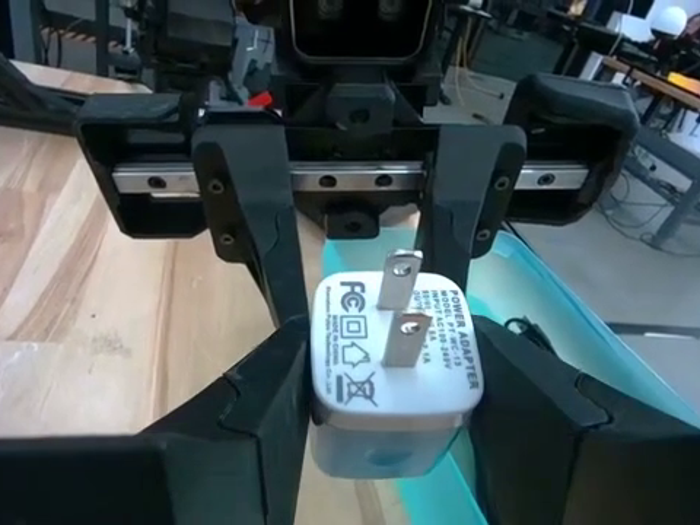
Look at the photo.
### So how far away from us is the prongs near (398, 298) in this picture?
~7.8 cm

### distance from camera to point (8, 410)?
~24.3 cm

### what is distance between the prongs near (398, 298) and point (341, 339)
~1.1 cm

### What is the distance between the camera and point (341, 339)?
~7.6 cm

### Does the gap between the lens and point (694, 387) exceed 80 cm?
Yes

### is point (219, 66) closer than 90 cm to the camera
Yes

